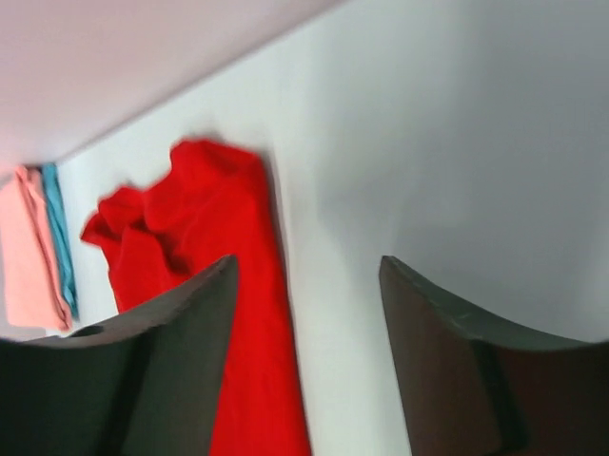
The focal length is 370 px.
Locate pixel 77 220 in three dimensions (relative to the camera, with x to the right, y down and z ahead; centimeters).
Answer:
(-30.4, -1.3, 48.4)

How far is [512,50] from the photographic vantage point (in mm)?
129

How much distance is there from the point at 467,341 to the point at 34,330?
693mm

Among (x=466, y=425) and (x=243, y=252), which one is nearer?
(x=466, y=425)

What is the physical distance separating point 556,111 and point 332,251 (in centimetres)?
11.0

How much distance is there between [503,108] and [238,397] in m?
0.229

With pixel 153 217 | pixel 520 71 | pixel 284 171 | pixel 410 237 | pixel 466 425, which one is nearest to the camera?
pixel 466 425

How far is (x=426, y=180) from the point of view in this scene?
0.504 feet

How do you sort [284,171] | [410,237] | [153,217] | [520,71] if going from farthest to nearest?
[153,217], [284,171], [410,237], [520,71]

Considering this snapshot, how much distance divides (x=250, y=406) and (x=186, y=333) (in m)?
0.176

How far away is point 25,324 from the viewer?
0.597m

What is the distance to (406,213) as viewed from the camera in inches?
6.32

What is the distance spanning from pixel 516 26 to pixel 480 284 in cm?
9.3

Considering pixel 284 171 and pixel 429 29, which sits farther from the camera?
pixel 284 171

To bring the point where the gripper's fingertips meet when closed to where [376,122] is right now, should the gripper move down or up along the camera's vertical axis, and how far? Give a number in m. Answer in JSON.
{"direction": "up", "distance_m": 0.066}

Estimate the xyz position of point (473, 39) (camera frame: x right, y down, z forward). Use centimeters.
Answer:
(6.1, -7.1, 13.7)

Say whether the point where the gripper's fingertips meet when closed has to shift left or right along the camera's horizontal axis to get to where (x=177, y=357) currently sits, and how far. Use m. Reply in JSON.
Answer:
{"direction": "left", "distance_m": 0.029}

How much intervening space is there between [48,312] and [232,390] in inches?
16.12

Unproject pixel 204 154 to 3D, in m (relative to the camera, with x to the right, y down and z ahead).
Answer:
(-0.069, -0.050, 0.244)

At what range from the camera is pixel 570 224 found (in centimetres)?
12.0

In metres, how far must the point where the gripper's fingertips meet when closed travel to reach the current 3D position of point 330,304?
0.052

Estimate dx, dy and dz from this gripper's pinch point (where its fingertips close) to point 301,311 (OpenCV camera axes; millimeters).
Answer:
(-3, 29, 61)

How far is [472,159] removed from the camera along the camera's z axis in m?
0.140

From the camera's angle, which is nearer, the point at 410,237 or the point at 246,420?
the point at 410,237

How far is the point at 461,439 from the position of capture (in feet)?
0.252

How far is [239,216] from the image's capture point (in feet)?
0.757

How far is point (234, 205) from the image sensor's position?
0.757 feet
